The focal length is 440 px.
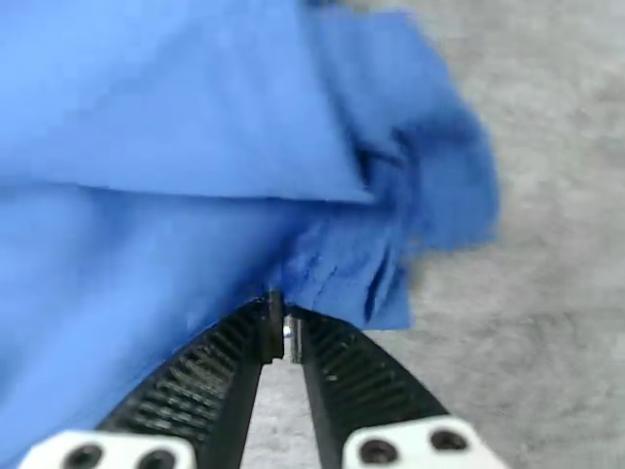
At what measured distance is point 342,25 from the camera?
0.407 ft

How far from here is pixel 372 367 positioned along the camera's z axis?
9.7 centimetres

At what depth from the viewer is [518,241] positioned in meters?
0.142

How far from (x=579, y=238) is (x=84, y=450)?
0.145 m

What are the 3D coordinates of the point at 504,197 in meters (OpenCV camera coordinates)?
(0.063, -0.010, 0.139)

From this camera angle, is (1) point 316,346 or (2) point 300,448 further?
(2) point 300,448

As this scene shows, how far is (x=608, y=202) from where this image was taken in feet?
0.456

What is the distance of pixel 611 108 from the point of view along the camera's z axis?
0.132 meters

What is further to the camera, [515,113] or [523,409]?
[523,409]

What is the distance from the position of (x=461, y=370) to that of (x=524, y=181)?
0.218ft

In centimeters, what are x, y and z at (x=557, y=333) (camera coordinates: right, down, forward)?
(8.6, 3.4, 15.0)

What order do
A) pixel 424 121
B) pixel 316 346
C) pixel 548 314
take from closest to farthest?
1. pixel 316 346
2. pixel 424 121
3. pixel 548 314

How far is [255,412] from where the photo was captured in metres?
0.155

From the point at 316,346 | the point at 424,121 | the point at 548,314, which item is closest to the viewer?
the point at 316,346

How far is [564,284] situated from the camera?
0.146m

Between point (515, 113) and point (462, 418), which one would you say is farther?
point (462, 418)

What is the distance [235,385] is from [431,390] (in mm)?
89

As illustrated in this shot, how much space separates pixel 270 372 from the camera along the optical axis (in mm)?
152

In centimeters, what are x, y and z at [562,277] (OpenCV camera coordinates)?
(8.5, 1.5, 14.5)

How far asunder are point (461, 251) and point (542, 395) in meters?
0.062

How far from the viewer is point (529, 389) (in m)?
0.155

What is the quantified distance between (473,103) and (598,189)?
0.158 feet

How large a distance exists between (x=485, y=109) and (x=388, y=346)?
81 mm
